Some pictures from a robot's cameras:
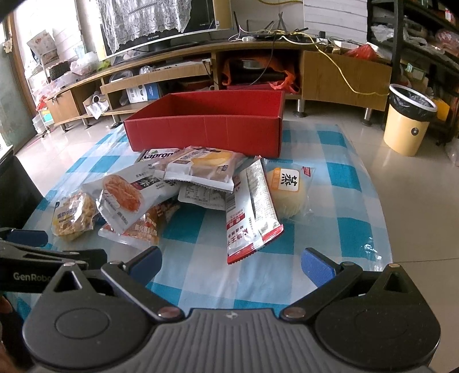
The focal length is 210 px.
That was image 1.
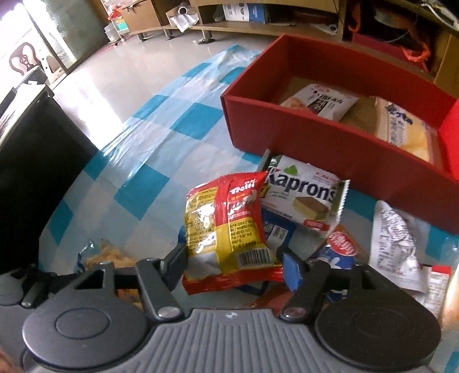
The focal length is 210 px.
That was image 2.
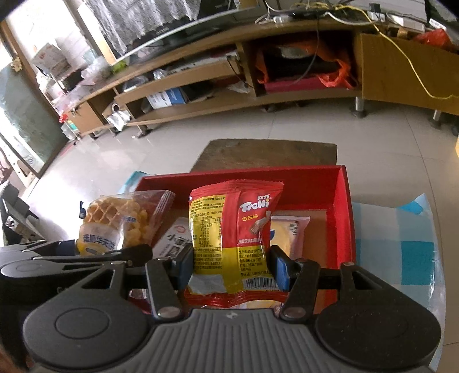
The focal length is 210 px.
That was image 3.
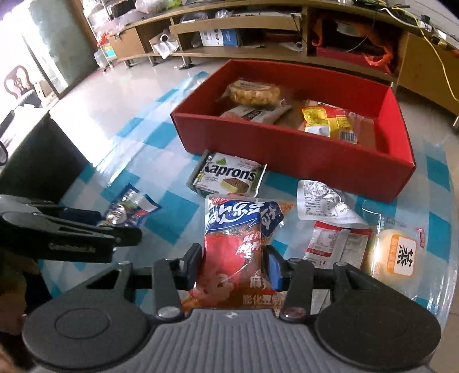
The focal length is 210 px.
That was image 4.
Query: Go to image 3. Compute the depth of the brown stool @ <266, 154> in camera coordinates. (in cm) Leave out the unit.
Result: 38.6
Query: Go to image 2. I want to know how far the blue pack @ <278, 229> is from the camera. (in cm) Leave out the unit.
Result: 16.6
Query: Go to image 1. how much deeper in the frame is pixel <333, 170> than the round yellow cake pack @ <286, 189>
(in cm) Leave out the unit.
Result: 7.3
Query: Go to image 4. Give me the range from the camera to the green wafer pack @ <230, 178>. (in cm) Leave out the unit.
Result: 24.3
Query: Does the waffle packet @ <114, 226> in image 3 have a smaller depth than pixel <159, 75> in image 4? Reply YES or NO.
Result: YES
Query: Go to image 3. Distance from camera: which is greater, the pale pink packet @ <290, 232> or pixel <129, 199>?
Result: pale pink packet @ <290, 232>
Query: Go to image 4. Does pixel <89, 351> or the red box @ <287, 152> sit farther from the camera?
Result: red box @ <287, 152>
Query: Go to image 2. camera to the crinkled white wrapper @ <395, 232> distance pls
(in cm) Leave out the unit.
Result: 14.1
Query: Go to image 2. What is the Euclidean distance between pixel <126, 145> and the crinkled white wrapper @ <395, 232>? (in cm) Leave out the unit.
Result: 32.9
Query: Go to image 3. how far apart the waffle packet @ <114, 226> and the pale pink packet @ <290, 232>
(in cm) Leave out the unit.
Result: 18.4
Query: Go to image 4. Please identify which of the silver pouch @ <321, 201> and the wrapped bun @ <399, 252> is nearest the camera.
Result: wrapped bun
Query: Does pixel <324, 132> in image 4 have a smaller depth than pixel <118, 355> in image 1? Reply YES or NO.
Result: NO
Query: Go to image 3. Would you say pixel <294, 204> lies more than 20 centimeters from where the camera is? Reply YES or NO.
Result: YES
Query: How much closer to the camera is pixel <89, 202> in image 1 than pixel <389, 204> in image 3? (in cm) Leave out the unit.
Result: 22.7
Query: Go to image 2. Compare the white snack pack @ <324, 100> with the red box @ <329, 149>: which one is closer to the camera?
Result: red box
